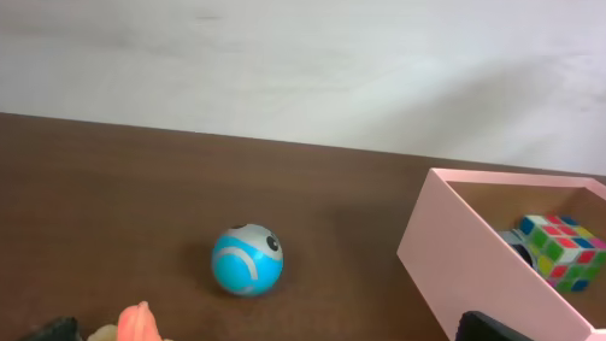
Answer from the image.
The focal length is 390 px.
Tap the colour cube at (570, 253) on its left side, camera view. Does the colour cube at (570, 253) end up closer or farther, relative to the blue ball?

farther

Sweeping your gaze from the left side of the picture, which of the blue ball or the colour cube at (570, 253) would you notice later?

the colour cube

